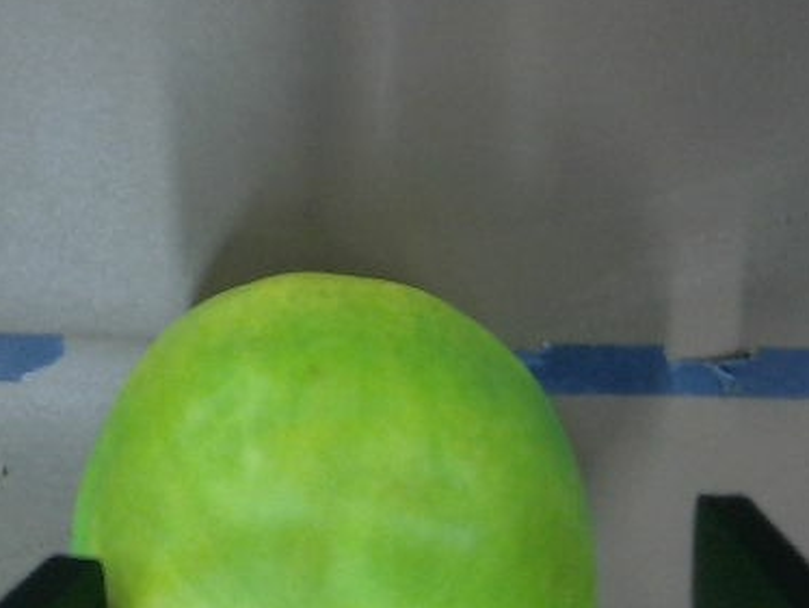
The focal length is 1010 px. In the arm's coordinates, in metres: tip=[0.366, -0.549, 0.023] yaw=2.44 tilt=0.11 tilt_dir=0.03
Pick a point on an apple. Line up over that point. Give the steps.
Apple: pixel (336, 487)
Going straight down, the gripper lands at: (383, 442)
Offset right in the picture ≈ -0.005 m
Offset up in the picture ≈ 0.023 m, ignoring height (the point only appears below the landing spot because of the viewpoint)
Picture right, in the arm's axes = (cos(yaw), sin(yaw)) = (cos(2.44), sin(2.44)) = (-0.764, 0.645)
Picture up, in the arm's axes = (-sin(yaw), cos(yaw)) = (-0.645, -0.764)
Move = offset right * picture right + offset up * picture up = -0.005 * (-0.764, 0.645) + 0.023 * (-0.645, -0.764) = (-0.011, -0.021) m
Target = tip + move = (0.366, -0.549) + (-0.011, -0.021) = (0.355, -0.570) m
Distance to move = sqrt((-0.011)^2 + (-0.021)^2) = 0.024 m
Lined up already (within 0.02 m)? 0.024 >= 0.02, so no
